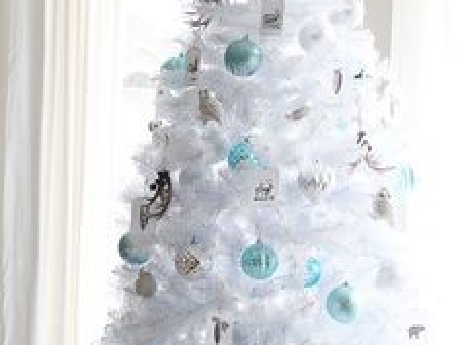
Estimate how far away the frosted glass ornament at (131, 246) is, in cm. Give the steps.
Edges: (122, 235), (144, 263)
Actual size ≈ 7.4 cm
Apparent size = √((144 - 122)² + (263 - 235)²) = 36 px
Focal length ≈ 1370 px
Distance from the camera = focal length · actual size / apparent size = 1370 · 7.4 / 36 = 281.6 cm
